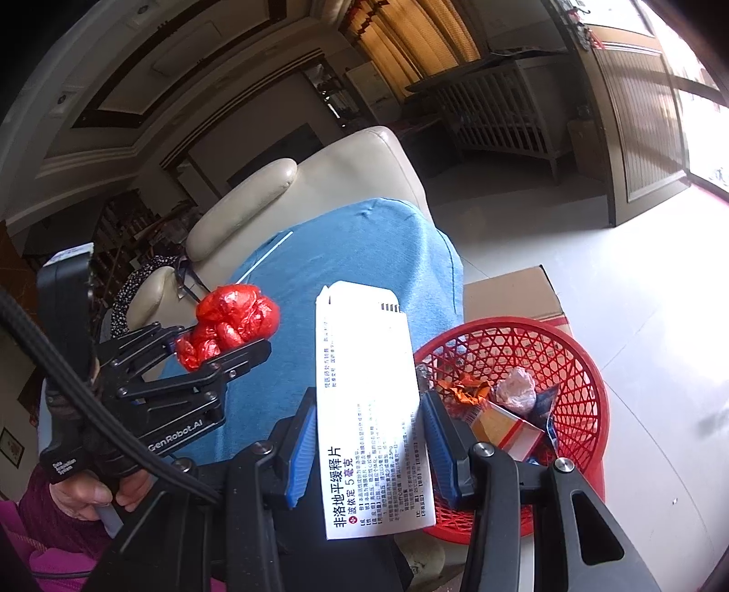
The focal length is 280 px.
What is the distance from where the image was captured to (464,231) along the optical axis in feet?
4.972

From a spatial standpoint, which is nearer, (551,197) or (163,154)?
(551,197)

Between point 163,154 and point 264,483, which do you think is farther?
point 163,154

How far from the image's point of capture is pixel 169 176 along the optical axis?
3.575 m

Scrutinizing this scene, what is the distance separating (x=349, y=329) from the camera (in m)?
0.133

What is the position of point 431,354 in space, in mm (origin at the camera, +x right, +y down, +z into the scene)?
(74, 40, 328)

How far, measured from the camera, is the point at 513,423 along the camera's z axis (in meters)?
0.232

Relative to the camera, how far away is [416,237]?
1.387ft

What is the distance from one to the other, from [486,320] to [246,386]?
34.8 centimetres

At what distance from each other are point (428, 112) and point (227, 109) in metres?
3.263

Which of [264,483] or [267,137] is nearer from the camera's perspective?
[264,483]

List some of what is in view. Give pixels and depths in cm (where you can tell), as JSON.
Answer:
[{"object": "flattened white medicine box", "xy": [369, 410], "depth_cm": 11.2}, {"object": "red mesh basket", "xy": [579, 364]}]

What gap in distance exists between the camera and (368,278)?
0.413 meters

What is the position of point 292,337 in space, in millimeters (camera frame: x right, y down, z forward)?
(-117, 24, 412)

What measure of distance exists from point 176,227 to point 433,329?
13.057 ft

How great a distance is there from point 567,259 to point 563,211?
16.90 inches

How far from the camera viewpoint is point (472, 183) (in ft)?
6.281

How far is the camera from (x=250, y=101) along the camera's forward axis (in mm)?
3325
